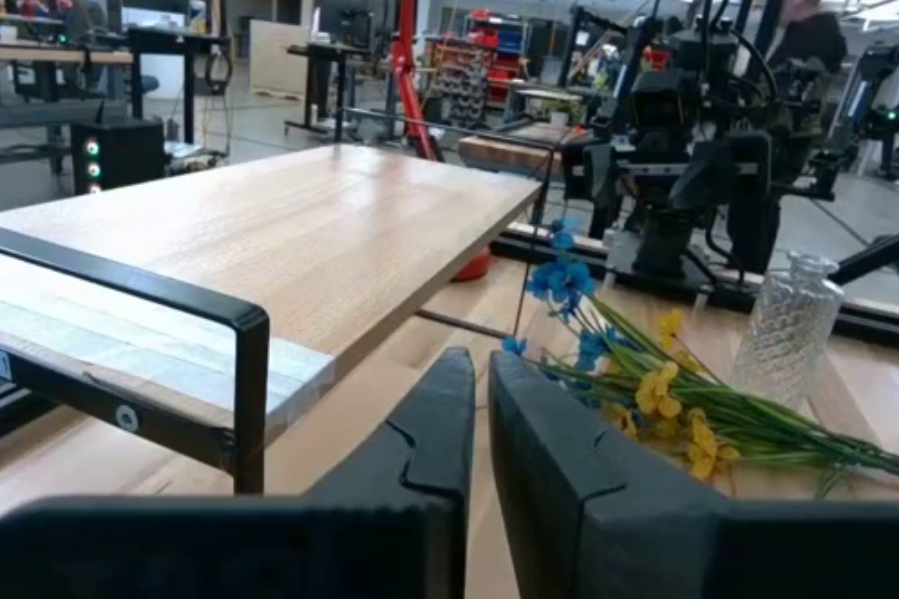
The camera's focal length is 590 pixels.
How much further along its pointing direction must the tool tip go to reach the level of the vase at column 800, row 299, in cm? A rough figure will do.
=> 32 cm
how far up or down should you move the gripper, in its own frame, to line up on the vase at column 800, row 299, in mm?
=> down: 111 mm
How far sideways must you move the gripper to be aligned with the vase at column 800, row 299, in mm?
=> right: 273 mm
